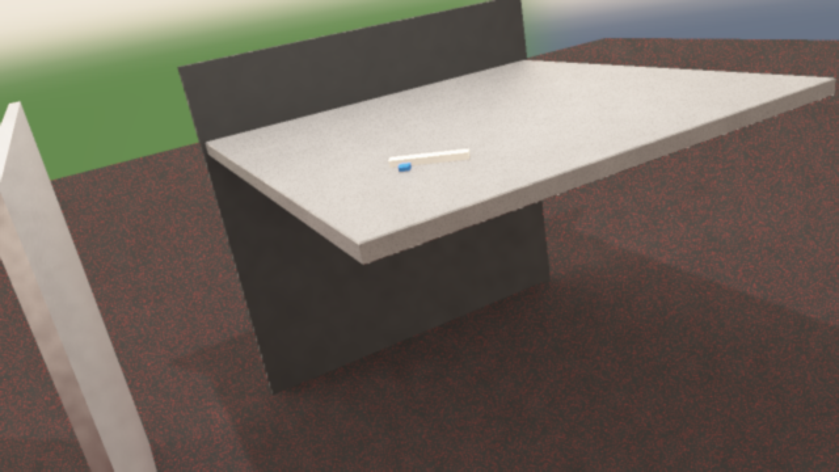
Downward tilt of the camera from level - 21 deg
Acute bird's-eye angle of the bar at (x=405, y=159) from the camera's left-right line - 11 deg
